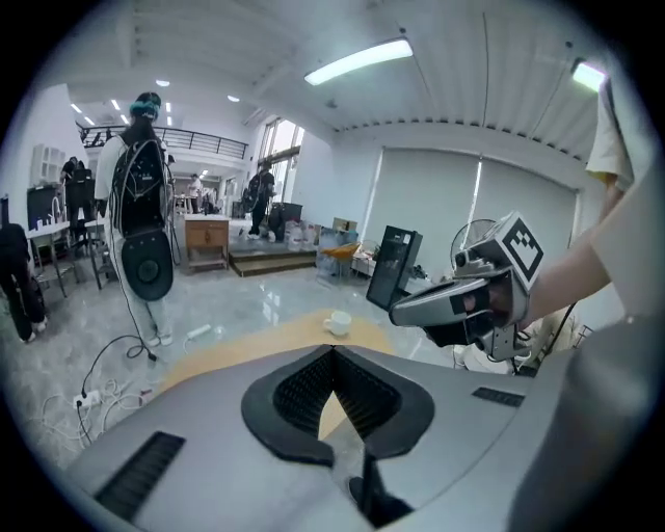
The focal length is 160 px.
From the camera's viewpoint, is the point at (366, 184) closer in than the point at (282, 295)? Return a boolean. False
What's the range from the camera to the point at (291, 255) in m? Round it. 3.1m.
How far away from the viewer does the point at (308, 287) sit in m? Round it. 2.3m.
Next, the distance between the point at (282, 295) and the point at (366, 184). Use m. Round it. 2.5m.
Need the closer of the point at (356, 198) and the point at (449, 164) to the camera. The point at (449, 164).
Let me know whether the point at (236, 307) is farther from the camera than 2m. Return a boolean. False
